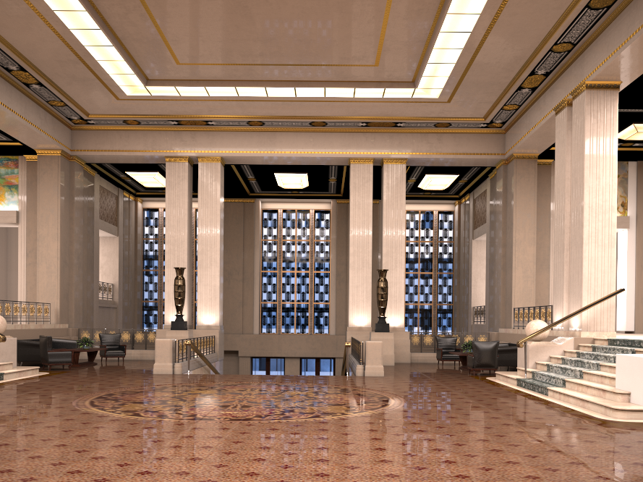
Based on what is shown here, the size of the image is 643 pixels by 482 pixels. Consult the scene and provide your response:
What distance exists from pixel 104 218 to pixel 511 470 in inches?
825

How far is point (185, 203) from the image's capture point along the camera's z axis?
20292mm

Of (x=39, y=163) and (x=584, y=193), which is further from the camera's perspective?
(x=39, y=163)

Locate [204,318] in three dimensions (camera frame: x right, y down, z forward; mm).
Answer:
(-3673, 2430, 19829)

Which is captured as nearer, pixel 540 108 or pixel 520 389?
pixel 520 389

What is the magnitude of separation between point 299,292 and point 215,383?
14.8 metres

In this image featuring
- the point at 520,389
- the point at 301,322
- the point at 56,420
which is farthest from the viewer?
the point at 301,322

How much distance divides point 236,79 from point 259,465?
13.3 metres

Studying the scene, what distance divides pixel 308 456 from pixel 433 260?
73.1 ft

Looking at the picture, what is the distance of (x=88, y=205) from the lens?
2190 cm

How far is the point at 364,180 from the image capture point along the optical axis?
2034 centimetres

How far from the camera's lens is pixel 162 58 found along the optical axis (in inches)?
624

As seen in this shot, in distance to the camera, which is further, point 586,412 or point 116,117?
point 116,117

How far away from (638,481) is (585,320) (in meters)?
9.06

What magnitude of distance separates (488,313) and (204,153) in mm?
10842

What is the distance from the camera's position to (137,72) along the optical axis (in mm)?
16443

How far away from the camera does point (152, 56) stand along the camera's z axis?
618 inches

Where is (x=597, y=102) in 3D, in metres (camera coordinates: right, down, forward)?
(5.81, -2.88, 13.96)

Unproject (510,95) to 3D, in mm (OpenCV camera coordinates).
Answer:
(4960, -3762, 17421)

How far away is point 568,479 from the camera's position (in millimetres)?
4893

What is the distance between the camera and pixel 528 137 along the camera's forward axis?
18.0 meters

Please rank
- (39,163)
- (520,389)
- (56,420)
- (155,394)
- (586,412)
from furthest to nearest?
(39,163), (520,389), (155,394), (586,412), (56,420)

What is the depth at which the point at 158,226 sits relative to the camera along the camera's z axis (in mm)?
27644
